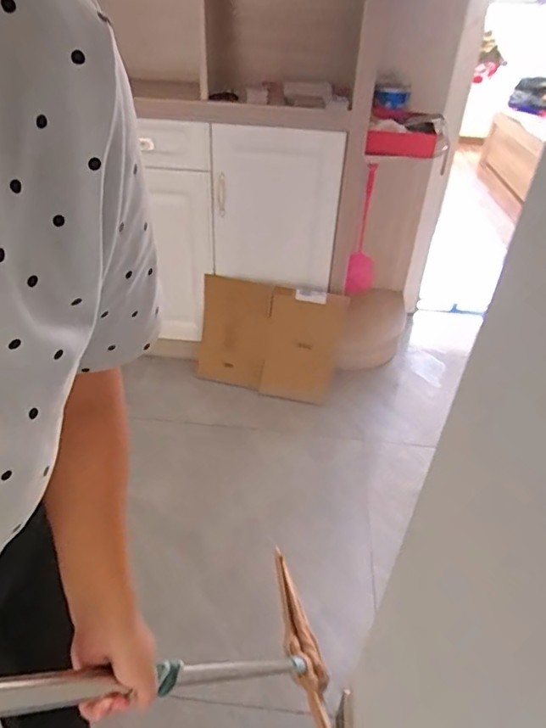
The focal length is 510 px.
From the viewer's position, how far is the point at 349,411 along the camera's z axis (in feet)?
6.19

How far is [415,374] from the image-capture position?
2248 mm

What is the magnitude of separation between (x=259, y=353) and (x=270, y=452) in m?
0.40

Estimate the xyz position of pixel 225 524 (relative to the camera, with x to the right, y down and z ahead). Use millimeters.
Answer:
(-132, 450, 1430)

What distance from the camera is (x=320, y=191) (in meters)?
1.63

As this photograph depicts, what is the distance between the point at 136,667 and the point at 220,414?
136.7 centimetres

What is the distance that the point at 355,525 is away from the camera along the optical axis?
1.46 meters

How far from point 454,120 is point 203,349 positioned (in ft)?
4.16

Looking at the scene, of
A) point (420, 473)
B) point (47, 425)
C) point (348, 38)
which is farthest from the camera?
point (420, 473)

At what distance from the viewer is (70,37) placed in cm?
20.1

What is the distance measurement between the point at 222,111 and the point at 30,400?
5.334ft

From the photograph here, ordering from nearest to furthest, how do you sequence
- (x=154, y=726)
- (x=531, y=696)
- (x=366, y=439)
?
(x=531, y=696) → (x=154, y=726) → (x=366, y=439)

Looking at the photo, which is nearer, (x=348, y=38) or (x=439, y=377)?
(x=348, y=38)

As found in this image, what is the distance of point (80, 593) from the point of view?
423 mm

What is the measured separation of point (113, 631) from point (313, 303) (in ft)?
4.86

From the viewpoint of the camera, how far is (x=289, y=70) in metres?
1.54

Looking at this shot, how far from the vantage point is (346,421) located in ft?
6.08

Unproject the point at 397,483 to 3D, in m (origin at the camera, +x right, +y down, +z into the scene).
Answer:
(0.410, 0.393, 1.685)

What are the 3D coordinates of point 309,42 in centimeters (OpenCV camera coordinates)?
(10.5, -91.6, 145.7)

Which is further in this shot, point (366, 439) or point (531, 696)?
point (366, 439)

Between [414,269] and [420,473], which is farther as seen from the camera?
[414,269]

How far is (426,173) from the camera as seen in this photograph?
1.94 m

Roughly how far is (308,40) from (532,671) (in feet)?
5.12
